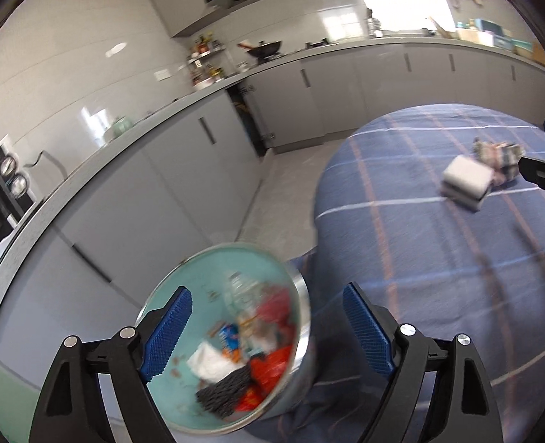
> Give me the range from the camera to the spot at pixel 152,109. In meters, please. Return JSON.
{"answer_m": 1.309}
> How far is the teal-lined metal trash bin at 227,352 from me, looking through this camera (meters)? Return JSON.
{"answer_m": 0.299}
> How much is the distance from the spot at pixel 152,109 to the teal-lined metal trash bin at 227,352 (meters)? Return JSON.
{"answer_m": 1.655}
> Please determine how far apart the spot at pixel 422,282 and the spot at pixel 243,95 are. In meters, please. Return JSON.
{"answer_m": 1.850}
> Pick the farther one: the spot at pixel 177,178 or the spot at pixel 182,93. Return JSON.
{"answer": "spot at pixel 182,93"}
